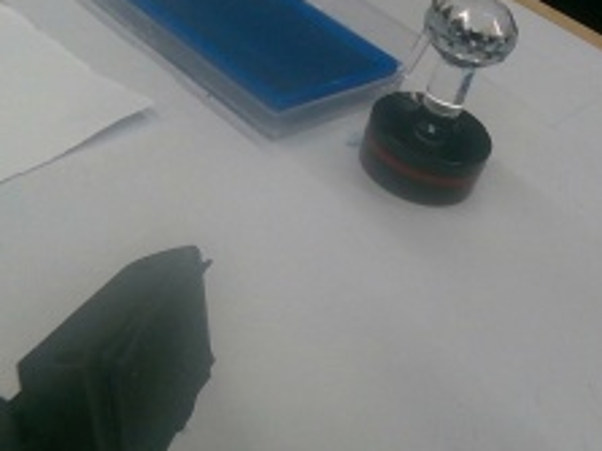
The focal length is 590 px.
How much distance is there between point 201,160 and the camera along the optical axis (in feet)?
0.762

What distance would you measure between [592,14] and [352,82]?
179.6cm

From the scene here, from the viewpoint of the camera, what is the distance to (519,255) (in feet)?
0.744

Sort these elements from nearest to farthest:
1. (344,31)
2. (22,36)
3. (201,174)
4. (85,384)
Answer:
(85,384), (201,174), (22,36), (344,31)

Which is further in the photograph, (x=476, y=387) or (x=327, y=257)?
(x=327, y=257)

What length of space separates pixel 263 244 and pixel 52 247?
64 millimetres

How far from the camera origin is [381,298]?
196mm

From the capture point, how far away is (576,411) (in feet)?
0.572

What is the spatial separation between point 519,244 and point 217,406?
0.141m

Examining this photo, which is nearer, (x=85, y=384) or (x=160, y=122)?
(x=85, y=384)

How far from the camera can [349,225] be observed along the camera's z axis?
8.67 inches

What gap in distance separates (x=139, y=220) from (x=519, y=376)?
13.5 centimetres

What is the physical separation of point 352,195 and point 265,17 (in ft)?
0.392

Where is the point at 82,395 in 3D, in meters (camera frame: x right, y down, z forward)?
(-0.023, 0.018, 0.065)

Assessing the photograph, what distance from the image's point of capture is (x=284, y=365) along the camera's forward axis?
0.169 metres

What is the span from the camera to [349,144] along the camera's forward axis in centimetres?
26.1

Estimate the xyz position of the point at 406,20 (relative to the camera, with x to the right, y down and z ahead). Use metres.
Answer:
(0.069, -0.132, 0.380)

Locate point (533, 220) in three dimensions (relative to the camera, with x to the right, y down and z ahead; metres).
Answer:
(0.101, -0.003, 0.246)

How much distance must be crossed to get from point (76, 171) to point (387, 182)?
4.49 inches

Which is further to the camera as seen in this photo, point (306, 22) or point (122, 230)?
point (306, 22)

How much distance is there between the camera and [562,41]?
416mm

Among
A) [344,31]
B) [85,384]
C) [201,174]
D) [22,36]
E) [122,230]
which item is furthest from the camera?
[344,31]

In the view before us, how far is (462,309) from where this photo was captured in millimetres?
199
